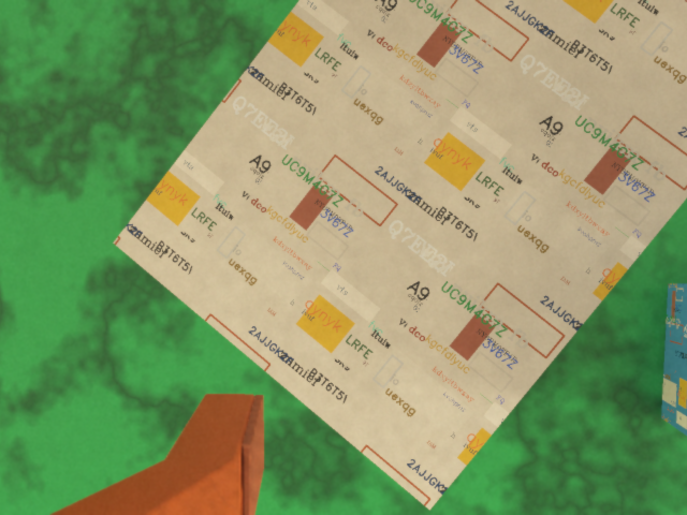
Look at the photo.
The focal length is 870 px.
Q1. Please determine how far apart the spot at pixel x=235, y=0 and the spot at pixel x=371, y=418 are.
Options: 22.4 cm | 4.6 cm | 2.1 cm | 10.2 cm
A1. 22.4 cm

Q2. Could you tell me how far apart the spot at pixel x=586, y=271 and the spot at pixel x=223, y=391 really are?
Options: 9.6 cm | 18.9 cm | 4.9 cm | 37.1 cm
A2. 18.9 cm

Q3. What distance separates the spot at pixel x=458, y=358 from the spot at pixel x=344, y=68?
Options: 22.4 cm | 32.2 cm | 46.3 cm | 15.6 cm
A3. 15.6 cm

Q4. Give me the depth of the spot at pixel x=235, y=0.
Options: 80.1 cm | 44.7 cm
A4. 44.7 cm

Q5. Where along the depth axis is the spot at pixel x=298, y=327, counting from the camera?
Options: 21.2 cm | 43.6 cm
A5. 43.6 cm

